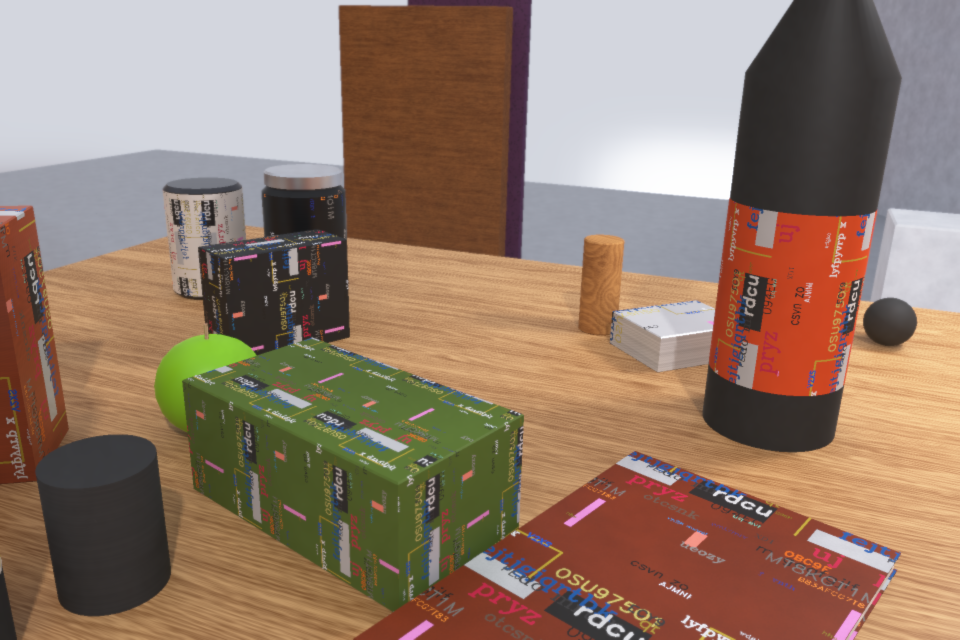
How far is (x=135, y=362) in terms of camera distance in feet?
2.09

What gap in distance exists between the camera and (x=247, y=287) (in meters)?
0.62

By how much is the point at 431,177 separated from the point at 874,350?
2.63m

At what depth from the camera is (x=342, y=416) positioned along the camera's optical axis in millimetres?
399

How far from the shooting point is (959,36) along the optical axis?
3.91 metres

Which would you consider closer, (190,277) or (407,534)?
(407,534)

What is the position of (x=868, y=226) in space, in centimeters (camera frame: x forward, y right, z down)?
(48.2, 23.4, -5.6)

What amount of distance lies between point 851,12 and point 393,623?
403mm

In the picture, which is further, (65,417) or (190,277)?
(190,277)

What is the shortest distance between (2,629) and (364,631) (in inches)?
5.66

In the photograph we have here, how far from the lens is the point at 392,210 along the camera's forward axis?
130.65 inches

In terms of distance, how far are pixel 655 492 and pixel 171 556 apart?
0.26 meters

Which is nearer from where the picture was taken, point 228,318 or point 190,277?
point 228,318

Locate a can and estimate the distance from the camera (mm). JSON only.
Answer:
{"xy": [200, 225], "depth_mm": 761}

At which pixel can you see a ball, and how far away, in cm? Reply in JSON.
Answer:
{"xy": [890, 321], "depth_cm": 68.8}

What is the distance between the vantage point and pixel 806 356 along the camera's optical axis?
0.50m

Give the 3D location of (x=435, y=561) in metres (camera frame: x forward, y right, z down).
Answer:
(0.374, -0.021, 0.113)

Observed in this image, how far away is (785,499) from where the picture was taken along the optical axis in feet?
1.52

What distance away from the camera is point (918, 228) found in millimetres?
1571
